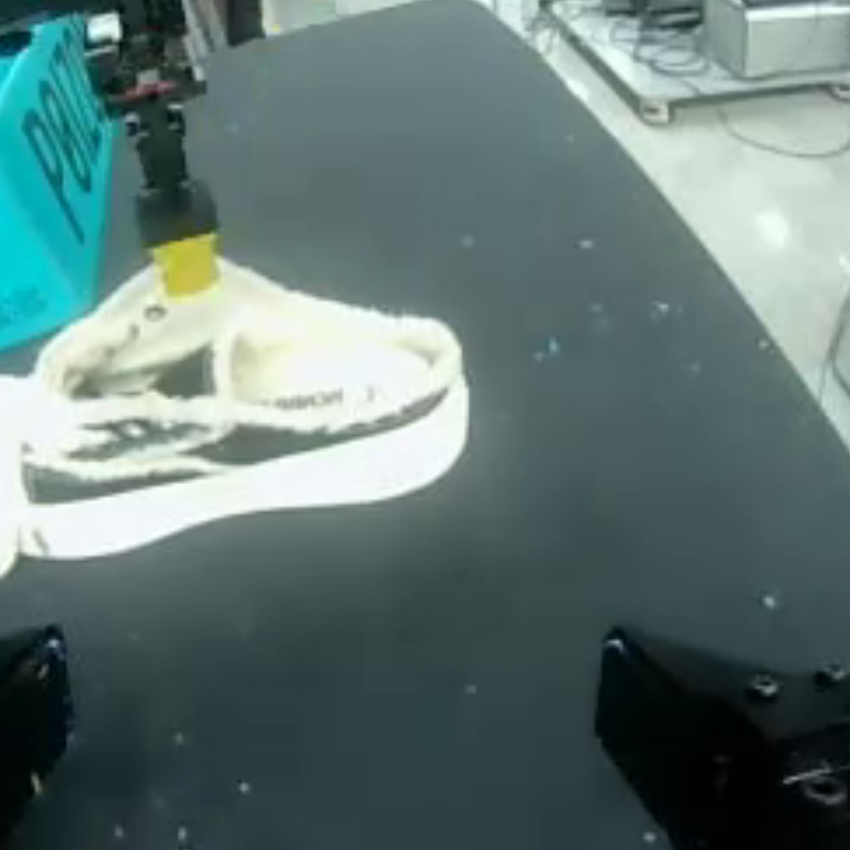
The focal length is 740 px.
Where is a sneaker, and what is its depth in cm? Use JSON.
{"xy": [162, 414], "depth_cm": 28.8}
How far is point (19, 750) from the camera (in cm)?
8.7
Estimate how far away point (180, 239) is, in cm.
29.8
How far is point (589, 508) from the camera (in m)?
0.31
